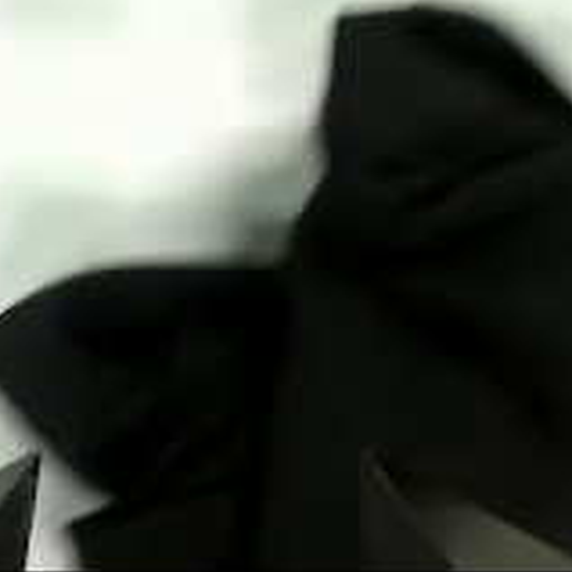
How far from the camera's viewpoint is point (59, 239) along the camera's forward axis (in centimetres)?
27.3

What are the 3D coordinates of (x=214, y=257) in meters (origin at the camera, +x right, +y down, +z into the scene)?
(-0.025, -0.010, 0.287)

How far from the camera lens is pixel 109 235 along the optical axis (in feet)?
0.913

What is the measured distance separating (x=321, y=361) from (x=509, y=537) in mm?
110

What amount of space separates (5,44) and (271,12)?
3.63 inches

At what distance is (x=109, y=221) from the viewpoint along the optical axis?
27.8 cm

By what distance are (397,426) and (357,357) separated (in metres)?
0.024

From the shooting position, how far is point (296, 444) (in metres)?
0.247

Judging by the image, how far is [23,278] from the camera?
270 mm

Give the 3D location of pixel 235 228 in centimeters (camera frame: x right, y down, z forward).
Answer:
(-1.8, -2.0, 29.0)

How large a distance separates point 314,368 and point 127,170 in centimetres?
9.4

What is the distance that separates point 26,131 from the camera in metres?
0.270

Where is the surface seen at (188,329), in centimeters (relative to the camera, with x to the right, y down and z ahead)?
(-2.9, 1.3, 24.8)

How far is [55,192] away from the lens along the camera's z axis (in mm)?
273

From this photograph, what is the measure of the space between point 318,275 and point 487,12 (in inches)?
4.91

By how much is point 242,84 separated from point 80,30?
0.191 ft

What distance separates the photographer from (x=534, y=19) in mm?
316

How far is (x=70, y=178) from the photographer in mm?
274
